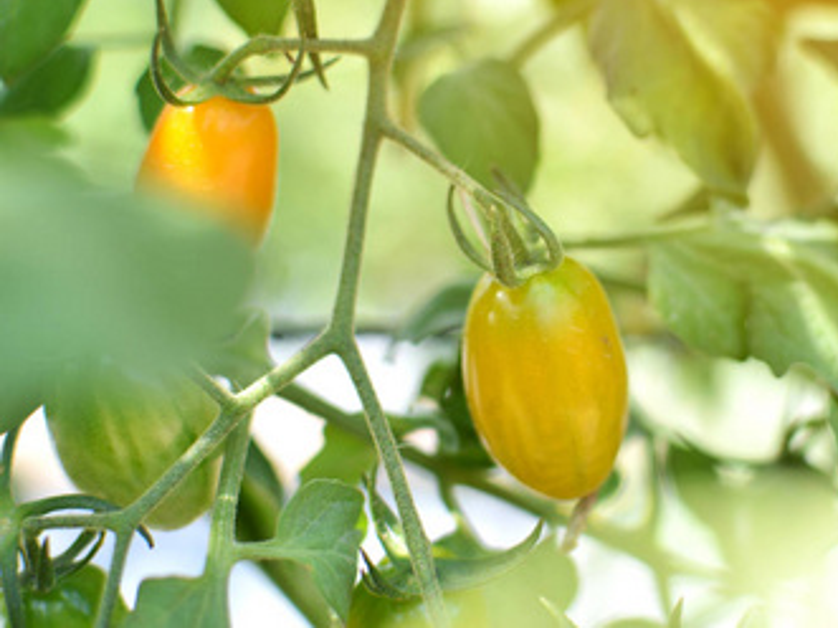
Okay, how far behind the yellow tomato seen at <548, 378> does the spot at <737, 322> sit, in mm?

About 55 millimeters

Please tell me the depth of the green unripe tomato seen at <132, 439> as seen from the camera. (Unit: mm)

About 294 millimeters

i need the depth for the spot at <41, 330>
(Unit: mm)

About 196 millimeters

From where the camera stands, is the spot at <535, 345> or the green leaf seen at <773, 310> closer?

The spot at <535, 345>

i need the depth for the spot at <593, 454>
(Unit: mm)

About 297 millimeters

